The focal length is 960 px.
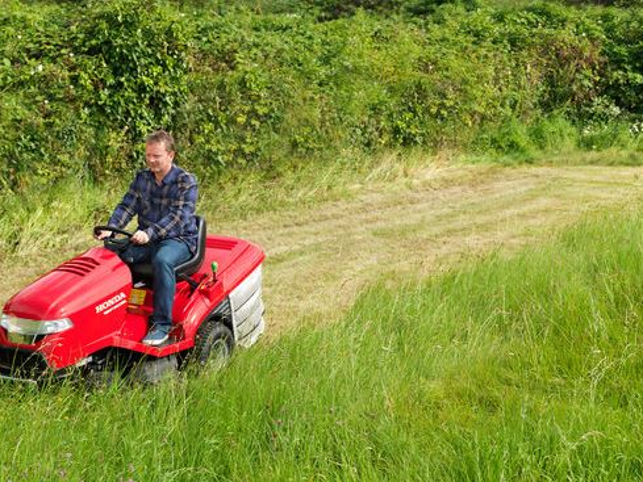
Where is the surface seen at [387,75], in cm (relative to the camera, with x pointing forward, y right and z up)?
(1307, 89, 225)

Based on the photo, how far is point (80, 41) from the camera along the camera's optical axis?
9900 millimetres

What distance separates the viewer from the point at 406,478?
384cm

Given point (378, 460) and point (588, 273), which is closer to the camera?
point (378, 460)

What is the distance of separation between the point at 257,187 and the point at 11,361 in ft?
19.8

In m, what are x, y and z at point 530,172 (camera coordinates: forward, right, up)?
(12.75, 2.76, 0.90)

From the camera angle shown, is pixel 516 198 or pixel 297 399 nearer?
pixel 297 399

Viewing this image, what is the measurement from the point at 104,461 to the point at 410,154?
906 centimetres

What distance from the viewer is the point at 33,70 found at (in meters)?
9.36

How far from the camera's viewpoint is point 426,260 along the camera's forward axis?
333 inches

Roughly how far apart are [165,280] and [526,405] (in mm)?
2004

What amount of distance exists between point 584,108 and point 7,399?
1229cm

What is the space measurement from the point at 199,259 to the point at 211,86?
5.34 metres

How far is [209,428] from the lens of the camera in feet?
14.1

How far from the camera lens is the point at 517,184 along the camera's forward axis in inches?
470

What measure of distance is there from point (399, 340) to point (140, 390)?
5.15ft

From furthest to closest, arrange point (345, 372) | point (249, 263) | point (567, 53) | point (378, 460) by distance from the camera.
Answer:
1. point (567, 53)
2. point (249, 263)
3. point (345, 372)
4. point (378, 460)

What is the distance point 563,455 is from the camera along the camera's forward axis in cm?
383

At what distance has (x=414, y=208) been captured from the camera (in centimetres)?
1068

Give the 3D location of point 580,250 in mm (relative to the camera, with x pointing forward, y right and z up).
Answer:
(7101, 1899, -68)

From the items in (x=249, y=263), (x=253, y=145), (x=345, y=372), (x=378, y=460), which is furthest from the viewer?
(x=253, y=145)

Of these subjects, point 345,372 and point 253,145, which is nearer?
point 345,372

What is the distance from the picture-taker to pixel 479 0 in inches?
760
